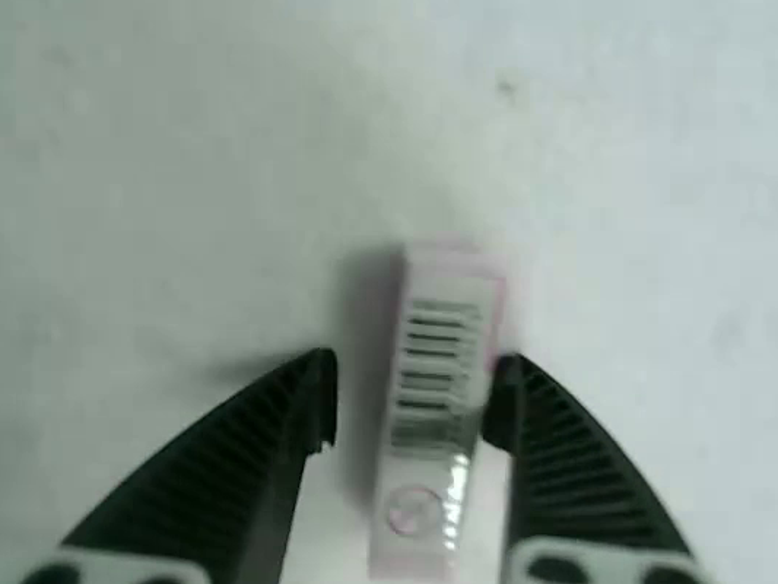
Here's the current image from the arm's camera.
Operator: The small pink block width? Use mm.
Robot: 19 mm.
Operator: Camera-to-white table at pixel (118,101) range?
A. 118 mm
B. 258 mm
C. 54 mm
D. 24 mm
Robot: A
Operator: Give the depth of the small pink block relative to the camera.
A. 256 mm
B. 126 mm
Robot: B
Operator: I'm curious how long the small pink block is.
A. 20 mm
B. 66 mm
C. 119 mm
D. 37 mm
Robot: B
